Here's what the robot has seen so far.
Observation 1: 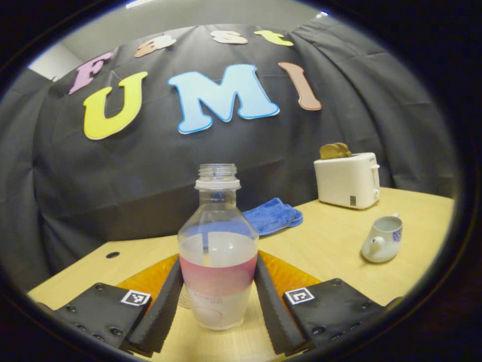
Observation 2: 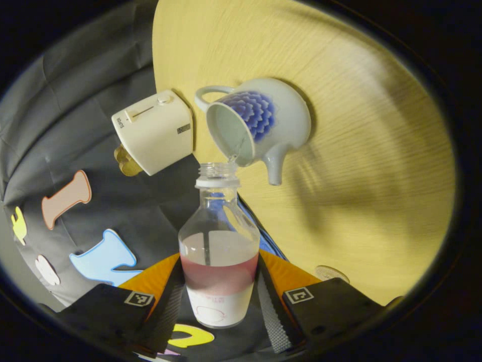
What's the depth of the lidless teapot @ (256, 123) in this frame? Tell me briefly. 10.1 centimeters, roughly.
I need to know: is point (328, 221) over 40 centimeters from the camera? no
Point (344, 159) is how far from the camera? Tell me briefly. Approximately 12.8 centimeters.
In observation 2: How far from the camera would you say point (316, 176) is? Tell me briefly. Its depth is about 17.3 centimeters.
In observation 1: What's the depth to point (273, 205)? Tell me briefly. Roughly 55.5 centimeters.
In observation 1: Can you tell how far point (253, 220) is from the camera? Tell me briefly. That's 47.6 centimeters.
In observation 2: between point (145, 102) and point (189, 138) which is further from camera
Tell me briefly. I'd go with point (189, 138).
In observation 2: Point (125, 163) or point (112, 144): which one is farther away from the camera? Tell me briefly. Point (112, 144), by depth.
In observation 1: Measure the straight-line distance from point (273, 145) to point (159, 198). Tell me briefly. They're about 45.2 centimeters apart.
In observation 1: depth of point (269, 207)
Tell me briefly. Somewhere near 54.0 centimeters.
